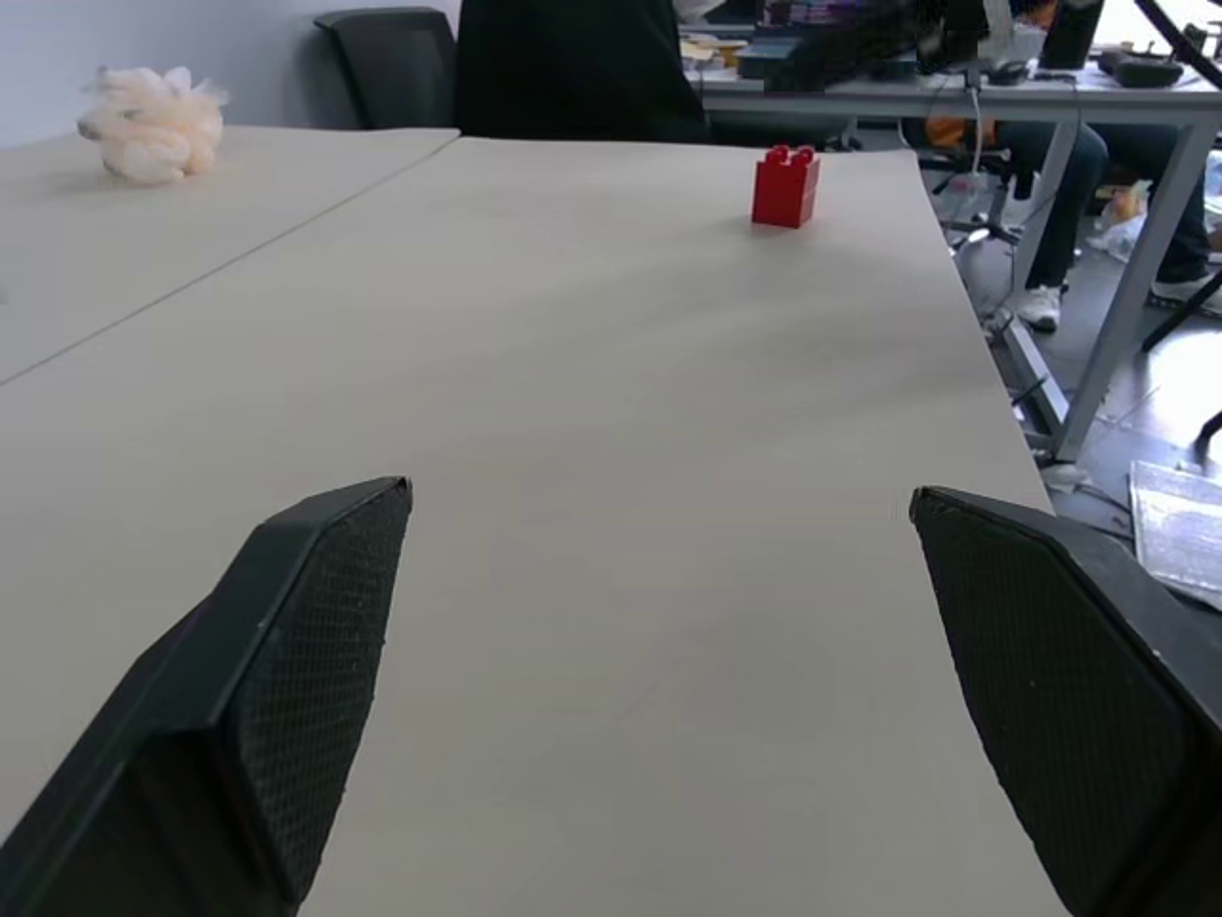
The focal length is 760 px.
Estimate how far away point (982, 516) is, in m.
0.086
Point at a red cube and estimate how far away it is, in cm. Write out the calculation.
Position in the image: (787, 176)
Endpoints: (780, 224), (790, 152)
Span in the image = sqrt((790 - 780)**2 + (224 - 152)**2) = 73 px
True span ~ 4.6 cm
Depth = focal length * true span / span in the image = 760 * 4.6 / 73 = 47.9 cm
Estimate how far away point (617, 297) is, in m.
0.391
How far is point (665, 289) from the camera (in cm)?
39.9
